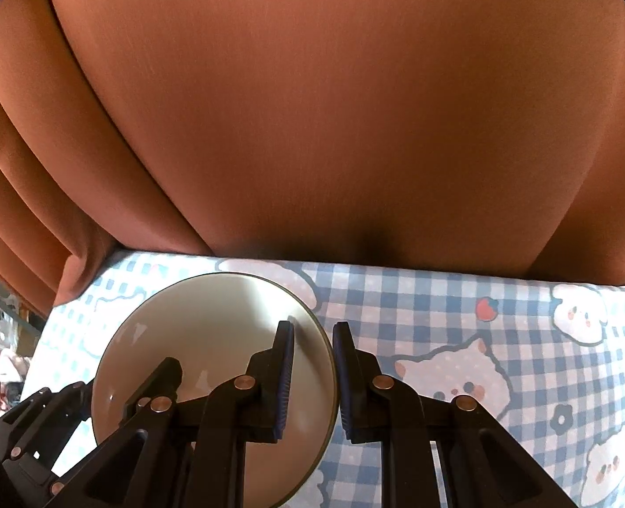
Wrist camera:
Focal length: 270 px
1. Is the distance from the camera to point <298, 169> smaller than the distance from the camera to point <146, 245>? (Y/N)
Y.
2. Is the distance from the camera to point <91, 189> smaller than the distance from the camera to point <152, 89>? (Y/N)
N.
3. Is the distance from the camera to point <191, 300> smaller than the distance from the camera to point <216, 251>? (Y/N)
Y.
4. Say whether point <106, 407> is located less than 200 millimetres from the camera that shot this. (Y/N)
Y.
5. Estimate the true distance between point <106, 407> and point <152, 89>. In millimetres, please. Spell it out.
One hundred eighty-four millimetres.
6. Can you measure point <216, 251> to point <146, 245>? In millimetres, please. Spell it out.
Ninety-four millimetres.
